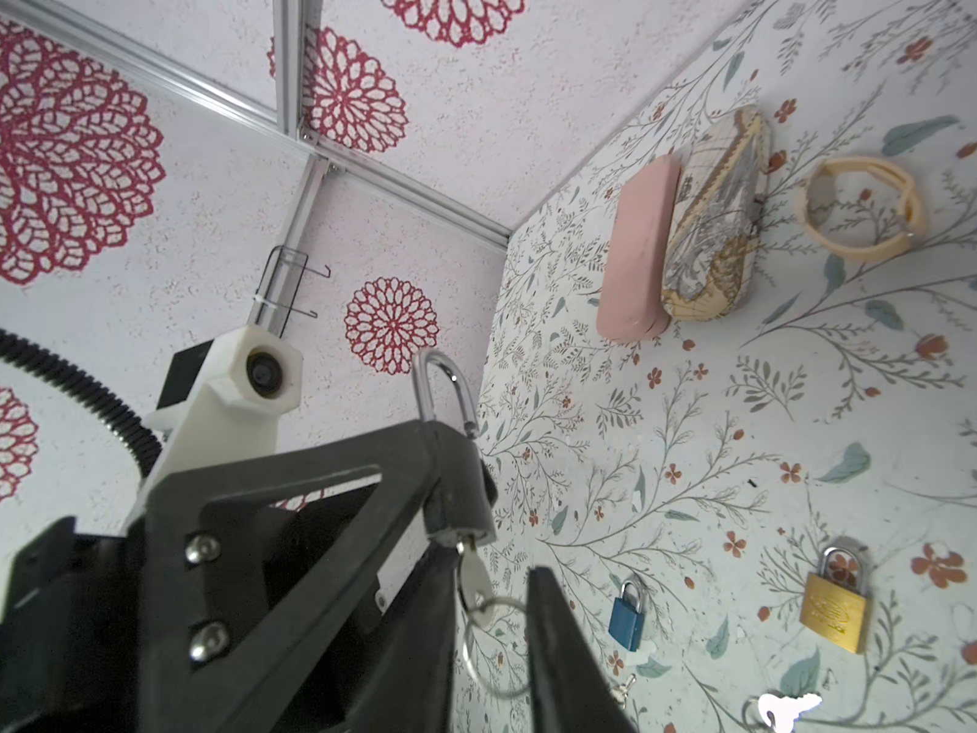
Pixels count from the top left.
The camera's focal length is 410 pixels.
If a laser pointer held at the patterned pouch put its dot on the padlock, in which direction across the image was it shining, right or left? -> left
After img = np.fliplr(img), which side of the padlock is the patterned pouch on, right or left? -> left
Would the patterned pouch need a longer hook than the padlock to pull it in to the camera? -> yes
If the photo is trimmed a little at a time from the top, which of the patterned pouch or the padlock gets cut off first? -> the patterned pouch
